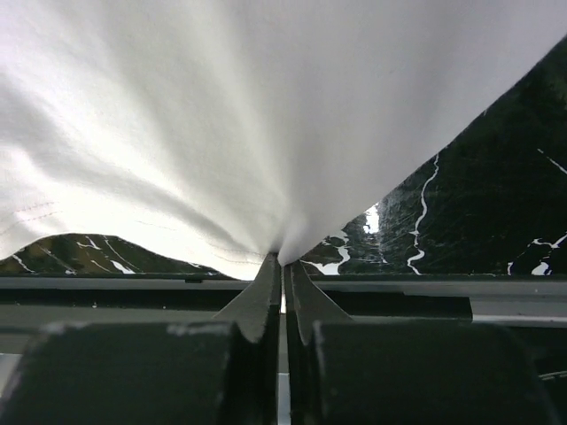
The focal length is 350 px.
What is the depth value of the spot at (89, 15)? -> roughly 8 centimetres
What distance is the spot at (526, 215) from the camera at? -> roughly 11 centimetres
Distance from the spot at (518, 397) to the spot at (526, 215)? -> roughly 10 centimetres
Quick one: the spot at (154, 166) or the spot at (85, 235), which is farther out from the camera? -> the spot at (85, 235)
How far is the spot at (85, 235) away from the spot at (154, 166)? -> roughly 7 centimetres
